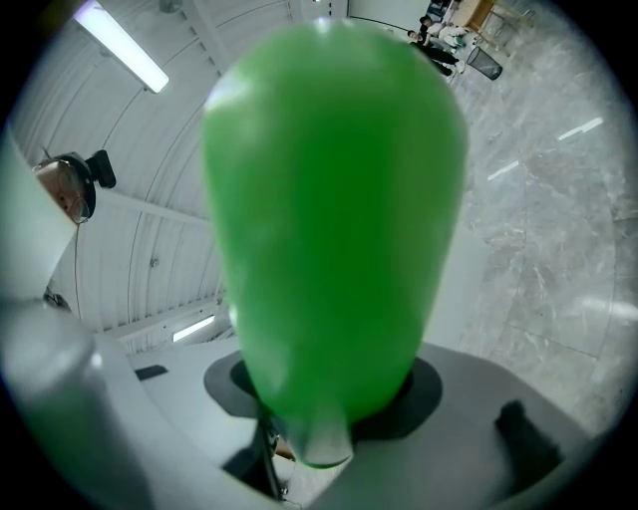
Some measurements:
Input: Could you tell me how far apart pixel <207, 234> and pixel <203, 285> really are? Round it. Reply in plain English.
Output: Best guess: 4 feet.
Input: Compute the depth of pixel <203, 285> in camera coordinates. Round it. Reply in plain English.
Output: 9 feet or so.
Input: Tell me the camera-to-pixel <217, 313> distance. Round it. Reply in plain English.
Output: Somewhere near 10 feet.
